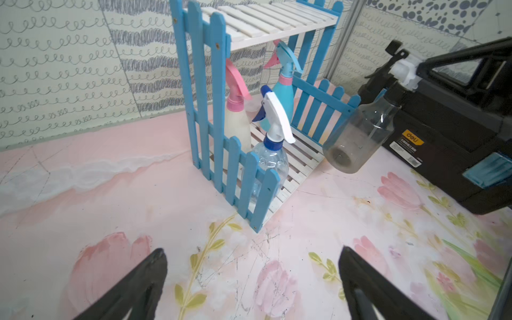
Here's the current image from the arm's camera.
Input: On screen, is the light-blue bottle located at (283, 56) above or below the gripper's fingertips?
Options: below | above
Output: above
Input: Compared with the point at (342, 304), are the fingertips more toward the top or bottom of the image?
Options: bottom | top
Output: top
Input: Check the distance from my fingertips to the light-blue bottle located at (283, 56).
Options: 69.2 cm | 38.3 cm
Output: 38.3 cm
